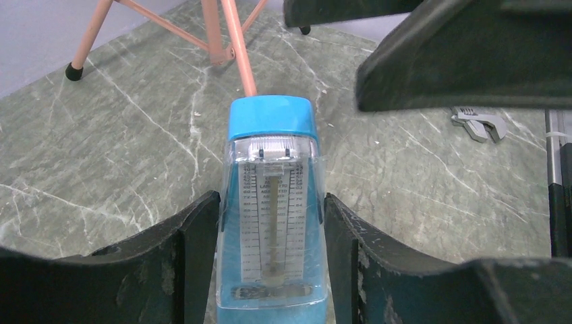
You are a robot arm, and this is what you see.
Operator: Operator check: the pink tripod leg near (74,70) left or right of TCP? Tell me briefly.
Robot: The pink tripod leg near (74,70)? left.
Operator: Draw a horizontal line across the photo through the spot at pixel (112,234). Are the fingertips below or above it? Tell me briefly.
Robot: In the photo, the fingertips are above the spot at pixel (112,234).
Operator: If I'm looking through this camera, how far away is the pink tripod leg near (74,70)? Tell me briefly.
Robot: 42.6cm, roughly.
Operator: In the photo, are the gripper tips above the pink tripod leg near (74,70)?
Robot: No.
